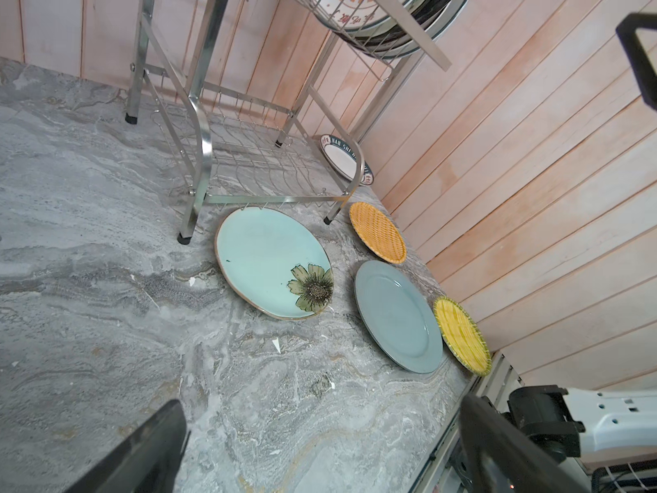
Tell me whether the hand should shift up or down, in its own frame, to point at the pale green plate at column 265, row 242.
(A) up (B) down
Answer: B
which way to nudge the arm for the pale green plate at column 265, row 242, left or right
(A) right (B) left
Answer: B
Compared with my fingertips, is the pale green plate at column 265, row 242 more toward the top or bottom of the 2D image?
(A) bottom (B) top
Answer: B
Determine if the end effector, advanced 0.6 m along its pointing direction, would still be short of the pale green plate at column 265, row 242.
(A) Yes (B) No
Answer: B
